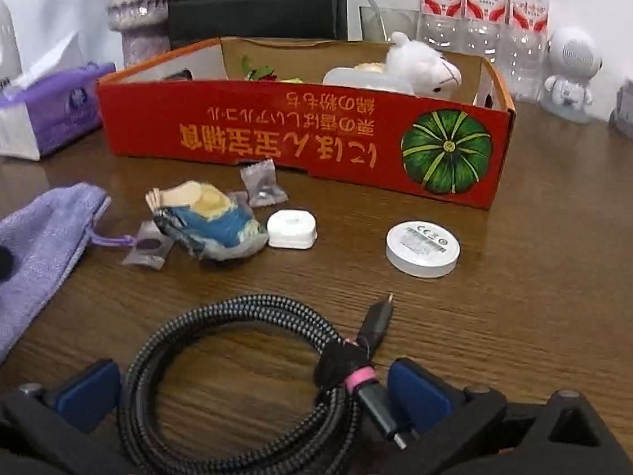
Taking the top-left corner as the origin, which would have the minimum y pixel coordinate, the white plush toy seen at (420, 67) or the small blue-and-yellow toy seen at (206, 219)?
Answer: the white plush toy
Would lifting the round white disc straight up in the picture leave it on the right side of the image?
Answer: yes
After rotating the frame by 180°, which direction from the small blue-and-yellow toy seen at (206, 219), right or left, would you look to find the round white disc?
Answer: left
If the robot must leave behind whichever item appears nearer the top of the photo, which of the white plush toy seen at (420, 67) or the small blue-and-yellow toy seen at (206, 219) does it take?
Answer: the small blue-and-yellow toy
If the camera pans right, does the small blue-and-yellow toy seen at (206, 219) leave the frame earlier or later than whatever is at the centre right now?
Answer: earlier
